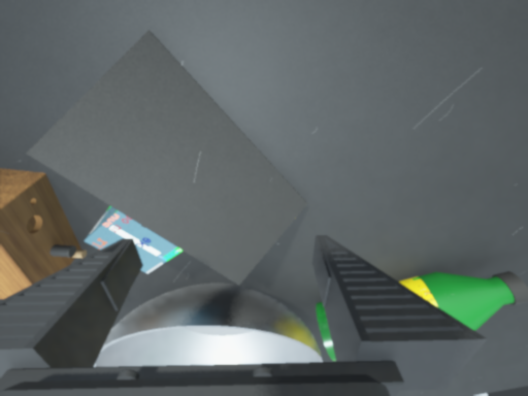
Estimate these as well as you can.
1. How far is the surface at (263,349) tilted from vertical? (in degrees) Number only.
48
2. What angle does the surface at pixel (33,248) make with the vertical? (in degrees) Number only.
0
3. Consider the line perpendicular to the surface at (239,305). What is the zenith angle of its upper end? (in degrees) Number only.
69
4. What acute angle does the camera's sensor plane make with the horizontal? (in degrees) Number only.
38
